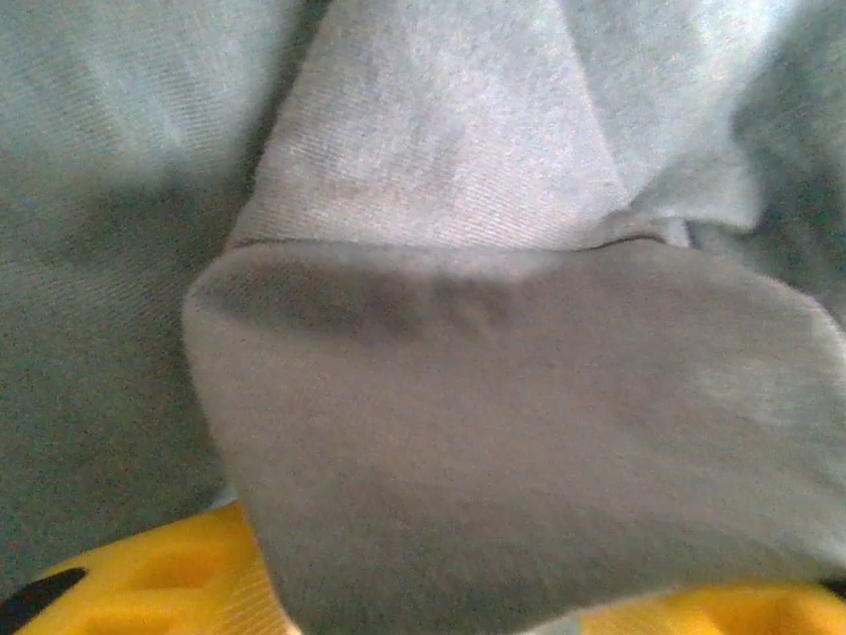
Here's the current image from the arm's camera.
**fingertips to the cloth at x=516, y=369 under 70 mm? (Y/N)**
Y

